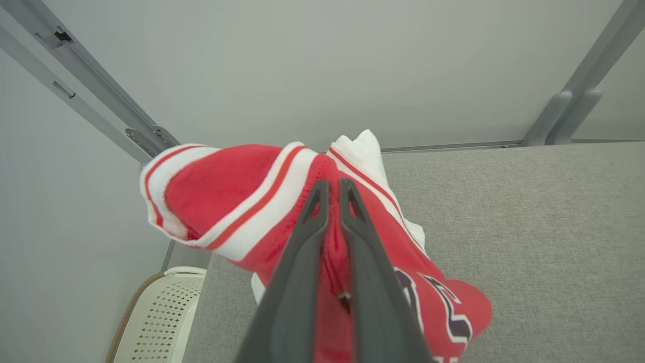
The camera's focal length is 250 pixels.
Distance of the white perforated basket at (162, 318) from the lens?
~52.6 cm
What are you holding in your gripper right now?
I'm holding a red and white piece of clothing.
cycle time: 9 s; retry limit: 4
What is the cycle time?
9 s
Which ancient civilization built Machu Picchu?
Machu Picchu was built by the Inca.
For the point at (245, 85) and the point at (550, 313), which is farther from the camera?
The point at (245, 85)
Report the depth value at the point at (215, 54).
~48.3 cm
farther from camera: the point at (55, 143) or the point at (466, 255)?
The point at (55, 143)
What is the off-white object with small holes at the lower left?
It looks like a plastic basket.
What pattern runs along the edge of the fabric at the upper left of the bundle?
Red and white stripes
